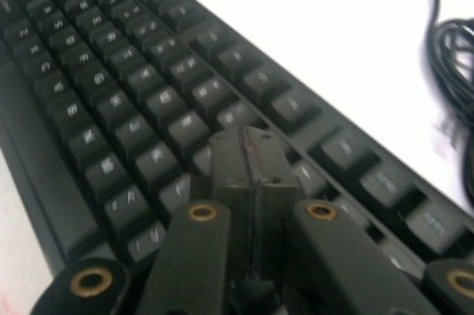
**Question:** In this gripper camera view, is the space bar too wide to fit between fingers that open to 3 centimeters? Return a boolean.
**Answer:** false

**Question:** The black keyboard located at column 116, row 74 won't move. To reach it, does the space bar go up or down in the image?
**Answer:** up

